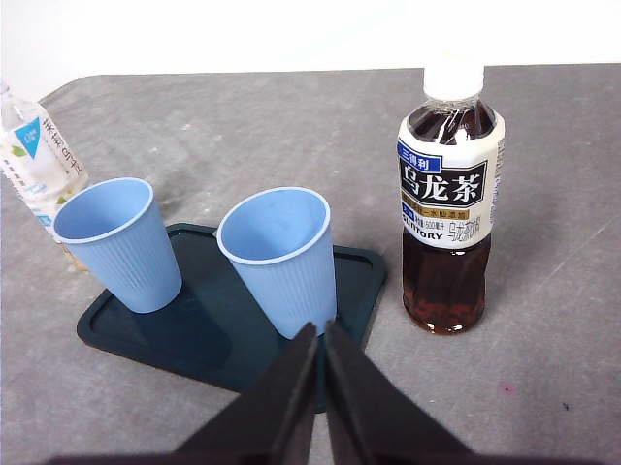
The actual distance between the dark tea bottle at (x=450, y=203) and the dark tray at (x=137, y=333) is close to 11.8 inches.
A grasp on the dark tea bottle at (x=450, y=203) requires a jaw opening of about 2.1 inches.
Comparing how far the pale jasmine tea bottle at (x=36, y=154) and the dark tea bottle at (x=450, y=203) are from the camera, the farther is the pale jasmine tea bottle.
